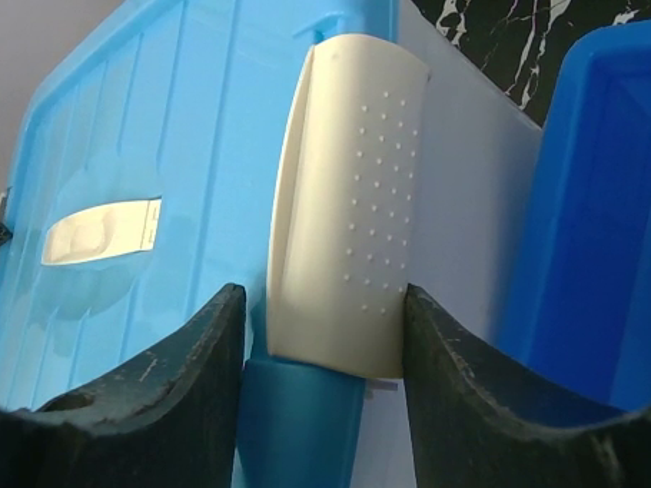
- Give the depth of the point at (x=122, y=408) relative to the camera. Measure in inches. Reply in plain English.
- Measured from the camera, the point at (x=122, y=408) is 2.9 inches away.
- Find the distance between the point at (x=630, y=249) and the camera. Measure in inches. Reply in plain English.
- The depth of the point at (x=630, y=249) is 9.3 inches.
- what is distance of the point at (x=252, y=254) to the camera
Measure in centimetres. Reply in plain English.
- The distance between the lens and the point at (x=252, y=254) is 15.4 centimetres.
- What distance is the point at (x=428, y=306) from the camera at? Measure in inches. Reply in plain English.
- The point at (x=428, y=306) sits 4.8 inches from the camera.
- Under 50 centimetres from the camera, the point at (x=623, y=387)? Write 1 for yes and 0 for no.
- 1
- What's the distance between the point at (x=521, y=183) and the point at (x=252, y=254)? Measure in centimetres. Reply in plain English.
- The vector from the point at (x=521, y=183) to the point at (x=252, y=254) has a length of 12.4 centimetres.
